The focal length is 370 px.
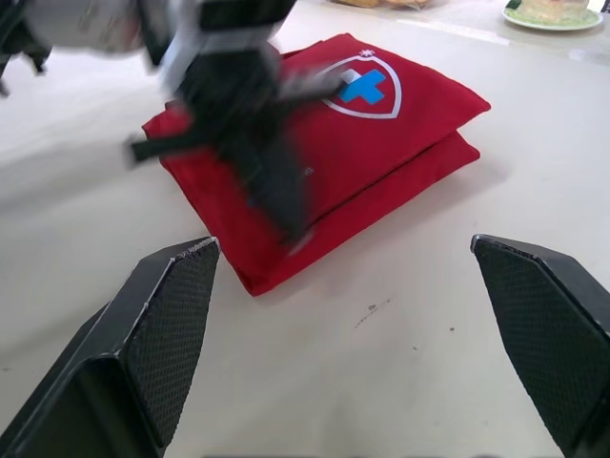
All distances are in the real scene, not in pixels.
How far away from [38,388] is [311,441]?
0.366ft

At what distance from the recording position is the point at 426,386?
0.152 metres

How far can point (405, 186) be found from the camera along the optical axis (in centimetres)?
23.0

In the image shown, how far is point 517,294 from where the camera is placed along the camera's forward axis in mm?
82

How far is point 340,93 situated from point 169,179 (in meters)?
0.141

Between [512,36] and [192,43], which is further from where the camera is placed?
[512,36]

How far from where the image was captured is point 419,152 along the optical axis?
230 mm

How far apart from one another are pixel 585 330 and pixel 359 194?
0.160 meters

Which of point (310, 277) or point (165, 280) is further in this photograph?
point (310, 277)

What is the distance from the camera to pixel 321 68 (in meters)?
0.273

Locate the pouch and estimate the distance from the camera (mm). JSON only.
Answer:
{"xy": [381, 134], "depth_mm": 230}

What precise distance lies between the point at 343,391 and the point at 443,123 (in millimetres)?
173

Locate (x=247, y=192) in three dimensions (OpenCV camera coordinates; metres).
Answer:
(-0.028, -0.016, 0.174)

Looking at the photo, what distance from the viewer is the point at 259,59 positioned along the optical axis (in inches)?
7.50

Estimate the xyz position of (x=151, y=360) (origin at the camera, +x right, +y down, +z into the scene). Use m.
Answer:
(-0.027, 0.023, 0.063)

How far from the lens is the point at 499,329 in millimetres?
90

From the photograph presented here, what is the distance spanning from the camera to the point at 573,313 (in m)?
0.064

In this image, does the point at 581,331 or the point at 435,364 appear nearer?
the point at 581,331
